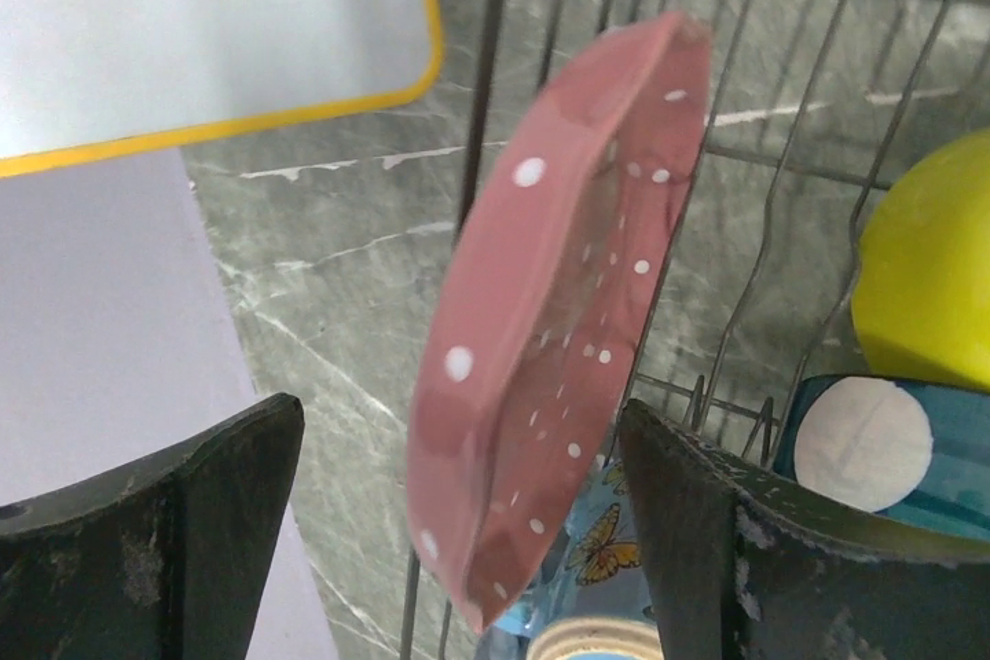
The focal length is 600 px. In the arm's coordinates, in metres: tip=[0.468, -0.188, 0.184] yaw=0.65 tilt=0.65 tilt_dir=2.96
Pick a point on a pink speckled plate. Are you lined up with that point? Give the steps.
Pink speckled plate: pixel (538, 323)
Going straight down, the gripper lands at: (458, 403)
Offset right in the image: about 0.026 m
Offset up in the image: about 0.033 m
Image right, in the arm's axes = (cos(yaw), sin(yaw)) = (cos(0.65), sin(0.65)) = (0.796, 0.605)
Image up, in the arm's axes = (-sin(yaw), cos(yaw)) = (-0.605, 0.796)
Move = offset right * image right + offset up * image up = 0.026 * (0.796, 0.605) + 0.033 * (-0.605, 0.796) = (0.001, 0.042) m
Goal = tip + move = (0.468, -0.188) + (0.001, 0.042) = (0.469, -0.146) m
Length of the move = sqrt(0.001^2 + 0.042^2) = 0.042 m
Lined up (within 0.02 m)? 0.042 >= 0.02, so no
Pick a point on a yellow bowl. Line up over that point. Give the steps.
Yellow bowl: pixel (959, 299)
Going straight down, the gripper lands at: (458, 403)
Offset right in the image: about 0.110 m
Offset up in the image: about 0.023 m
Image right, in the arm's axes = (cos(yaw), sin(yaw)) = (cos(0.65), sin(0.65)) = (0.796, 0.605)
Image up, in the arm's axes = (-sin(yaw), cos(yaw)) = (-0.605, 0.796)
Move = offset right * image right + offset up * image up = 0.110 * (0.796, 0.605) + 0.023 * (-0.605, 0.796) = (0.074, 0.085) m
Goal = tip + move = (0.468, -0.188) + (0.074, 0.085) = (0.542, -0.103) m
Length of the move = sqrt(0.074^2 + 0.085^2) = 0.113 m
Lined up to begin with (within 0.02 m)? 0.113 >= 0.02, so no
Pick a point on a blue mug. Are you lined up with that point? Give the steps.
Blue mug: pixel (931, 454)
Going straight down, the gripper lands at: (458, 403)
Offset right in the image: about 0.112 m
Offset up in the image: about -0.015 m
Image right, in the arm's axes = (cos(yaw), sin(yaw)) = (cos(0.65), sin(0.65)) = (0.796, 0.605)
Image up, in the arm's axes = (-sin(yaw), cos(yaw)) = (-0.605, 0.796)
Move = offset right * image right + offset up * image up = 0.112 * (0.796, 0.605) + (-0.015) * (-0.605, 0.796) = (0.098, 0.056) m
Goal = tip + move = (0.468, -0.188) + (0.098, 0.056) = (0.566, -0.132) m
Length of the move = sqrt(0.098^2 + 0.056^2) = 0.113 m
Lined up (within 0.02 m)? 0.113 >= 0.02, so no
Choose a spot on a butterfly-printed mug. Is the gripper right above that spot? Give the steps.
Butterfly-printed mug: pixel (583, 612)
Going straight down, the gripper lands at: (458, 403)
Offset right in the image: about 0.027 m
Offset up in the image: about -0.101 m
Image right, in the arm's axes = (cos(yaw), sin(yaw)) = (cos(0.65), sin(0.65)) = (0.796, 0.605)
Image up, in the arm's axes = (-sin(yaw), cos(yaw)) = (-0.605, 0.796)
Move = offset right * image right + offset up * image up = 0.027 * (0.796, 0.605) + (-0.101) * (-0.605, 0.796) = (0.083, -0.064) m
Goal = tip + move = (0.468, -0.188) + (0.083, -0.064) = (0.551, -0.252) m
Length of the move = sqrt(0.083^2 + (-0.064)^2) = 0.105 m
Lined up (within 0.02 m)? 0.105 >= 0.02, so no
